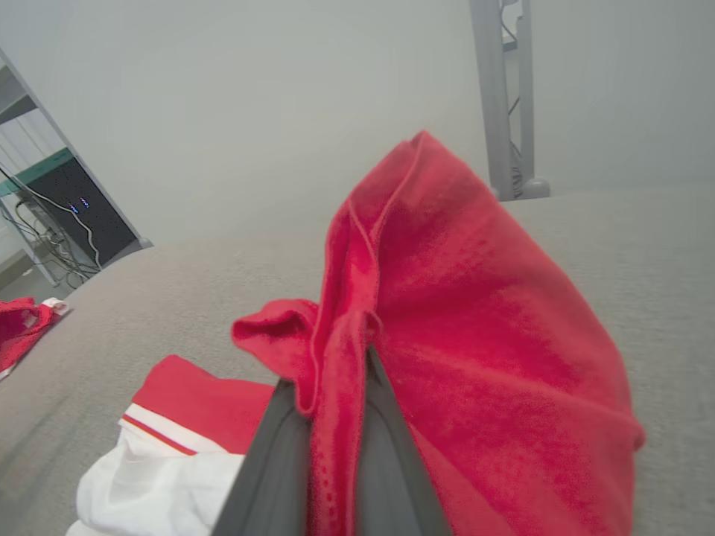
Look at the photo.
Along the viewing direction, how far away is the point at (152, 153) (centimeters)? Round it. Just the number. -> 85
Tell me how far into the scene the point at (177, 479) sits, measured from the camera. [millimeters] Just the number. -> 170
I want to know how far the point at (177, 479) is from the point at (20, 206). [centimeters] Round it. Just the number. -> 204
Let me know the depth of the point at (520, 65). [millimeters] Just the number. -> 542
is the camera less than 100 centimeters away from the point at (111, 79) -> yes
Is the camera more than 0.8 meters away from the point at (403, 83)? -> no
